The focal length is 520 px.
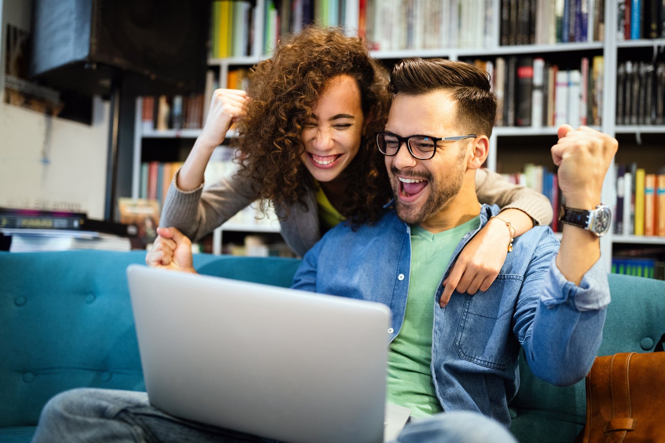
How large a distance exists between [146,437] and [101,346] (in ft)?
2.27

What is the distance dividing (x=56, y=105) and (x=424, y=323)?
2068mm

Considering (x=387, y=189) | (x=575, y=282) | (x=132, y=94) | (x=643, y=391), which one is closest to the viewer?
(x=575, y=282)

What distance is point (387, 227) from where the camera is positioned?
133cm

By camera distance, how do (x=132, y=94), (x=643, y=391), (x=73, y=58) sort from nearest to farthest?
(x=643, y=391) < (x=73, y=58) < (x=132, y=94)

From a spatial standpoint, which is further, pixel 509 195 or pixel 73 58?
pixel 73 58

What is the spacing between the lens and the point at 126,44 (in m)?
2.10

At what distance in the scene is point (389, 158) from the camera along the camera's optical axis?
1.24m

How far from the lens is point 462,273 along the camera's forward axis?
109 cm

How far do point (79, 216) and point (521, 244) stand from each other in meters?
1.57

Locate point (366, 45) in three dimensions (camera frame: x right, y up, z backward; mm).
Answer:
(101, 519, -1527)

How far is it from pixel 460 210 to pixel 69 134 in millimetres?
2016

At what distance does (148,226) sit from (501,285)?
5.81ft

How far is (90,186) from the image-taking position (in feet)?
8.60

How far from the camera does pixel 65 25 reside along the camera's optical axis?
2047 millimetres

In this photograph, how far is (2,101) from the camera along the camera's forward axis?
2127mm

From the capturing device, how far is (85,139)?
258cm

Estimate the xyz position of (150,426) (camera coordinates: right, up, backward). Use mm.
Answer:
(-303, -340, -861)

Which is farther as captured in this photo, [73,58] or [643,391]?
[73,58]

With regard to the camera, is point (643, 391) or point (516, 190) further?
point (516, 190)

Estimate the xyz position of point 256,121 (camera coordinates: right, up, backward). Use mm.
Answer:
(-201, 268, -1383)

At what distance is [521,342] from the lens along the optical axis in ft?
3.26

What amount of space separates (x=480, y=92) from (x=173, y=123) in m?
1.89
